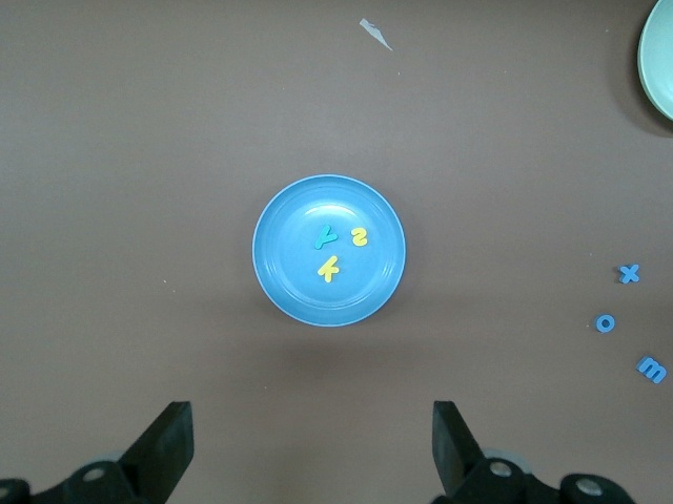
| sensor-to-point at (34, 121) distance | 53 centimetres |
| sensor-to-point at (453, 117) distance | 53 centimetres |
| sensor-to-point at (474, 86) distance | 52 centimetres |
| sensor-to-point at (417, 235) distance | 55 centimetres |
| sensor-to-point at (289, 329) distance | 56 centimetres |
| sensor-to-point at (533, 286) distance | 55 centimetres |
